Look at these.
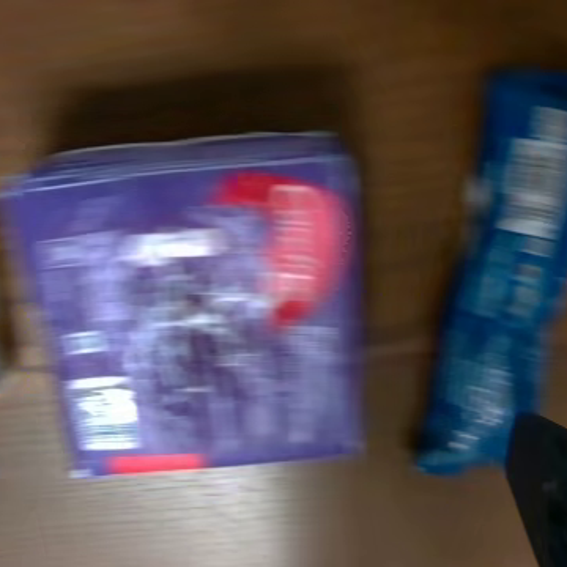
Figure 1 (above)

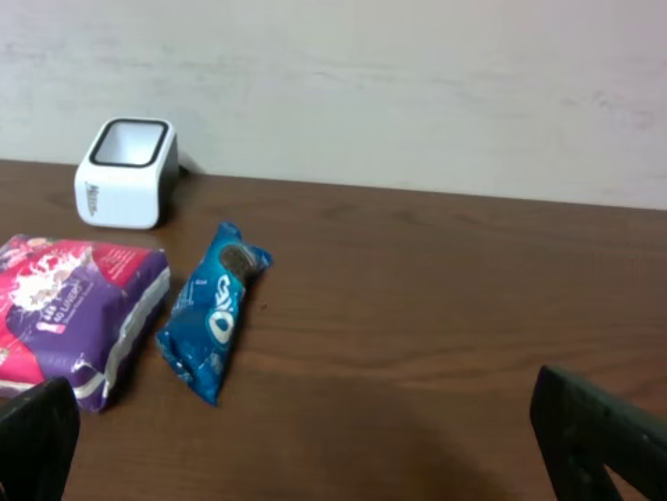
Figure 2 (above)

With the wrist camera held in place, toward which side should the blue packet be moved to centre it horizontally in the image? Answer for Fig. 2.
right

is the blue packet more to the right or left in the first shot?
right

